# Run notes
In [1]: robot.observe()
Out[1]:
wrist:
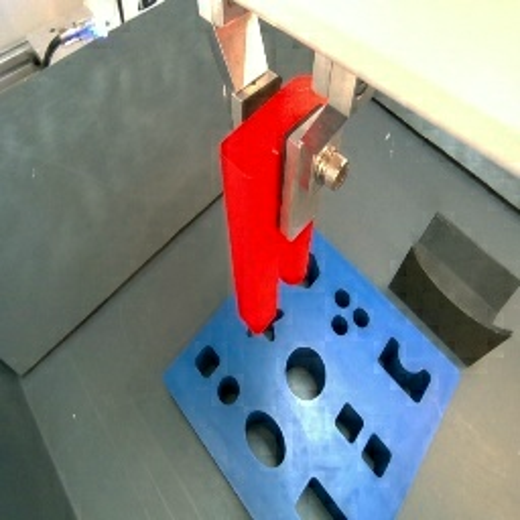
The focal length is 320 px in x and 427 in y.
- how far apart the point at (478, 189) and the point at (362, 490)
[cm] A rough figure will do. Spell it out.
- forty-two centimetres
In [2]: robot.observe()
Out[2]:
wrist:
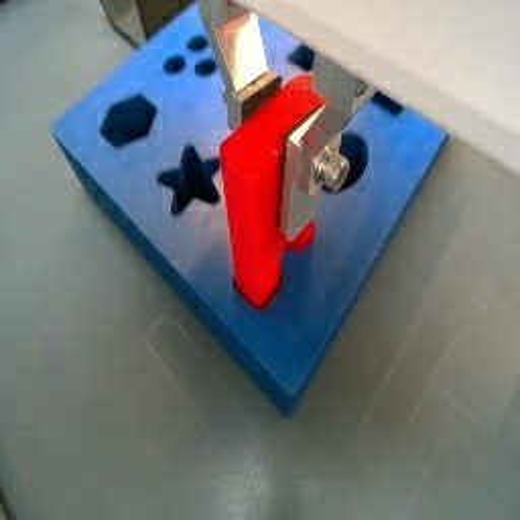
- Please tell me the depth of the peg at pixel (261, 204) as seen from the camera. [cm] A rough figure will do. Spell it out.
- thirteen centimetres
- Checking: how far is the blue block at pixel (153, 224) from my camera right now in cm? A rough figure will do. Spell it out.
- nineteen centimetres
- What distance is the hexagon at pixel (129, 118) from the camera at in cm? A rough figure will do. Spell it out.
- twenty-five centimetres
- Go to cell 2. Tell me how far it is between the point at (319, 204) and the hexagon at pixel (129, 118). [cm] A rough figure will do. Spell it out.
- sixteen centimetres
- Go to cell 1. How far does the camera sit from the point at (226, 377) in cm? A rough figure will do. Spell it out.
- thirty-three centimetres
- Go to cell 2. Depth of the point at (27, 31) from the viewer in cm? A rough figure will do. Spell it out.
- thirty-eight centimetres
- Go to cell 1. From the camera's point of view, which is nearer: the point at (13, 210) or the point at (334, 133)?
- the point at (334, 133)
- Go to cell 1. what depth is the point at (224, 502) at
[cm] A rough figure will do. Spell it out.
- thirty-three centimetres
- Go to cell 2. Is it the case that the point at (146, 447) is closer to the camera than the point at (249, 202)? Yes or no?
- no
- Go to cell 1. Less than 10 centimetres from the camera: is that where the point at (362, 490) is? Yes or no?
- no
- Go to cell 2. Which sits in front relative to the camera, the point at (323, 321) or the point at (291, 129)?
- the point at (291, 129)
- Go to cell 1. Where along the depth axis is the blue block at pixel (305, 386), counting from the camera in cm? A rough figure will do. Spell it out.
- thirty-eight centimetres
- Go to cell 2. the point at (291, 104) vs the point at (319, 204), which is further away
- the point at (319, 204)
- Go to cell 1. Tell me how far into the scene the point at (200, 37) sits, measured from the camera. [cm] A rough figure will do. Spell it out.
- forty-four centimetres
